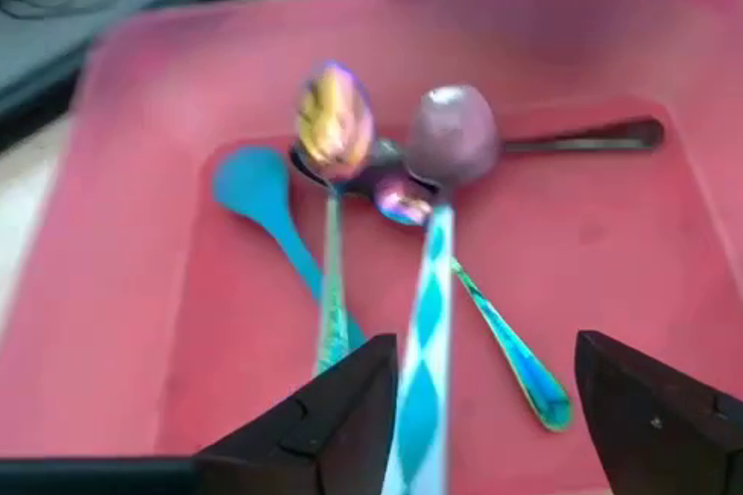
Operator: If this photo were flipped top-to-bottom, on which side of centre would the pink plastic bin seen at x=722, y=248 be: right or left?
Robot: right
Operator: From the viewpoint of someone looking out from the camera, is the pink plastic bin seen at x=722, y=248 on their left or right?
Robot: right
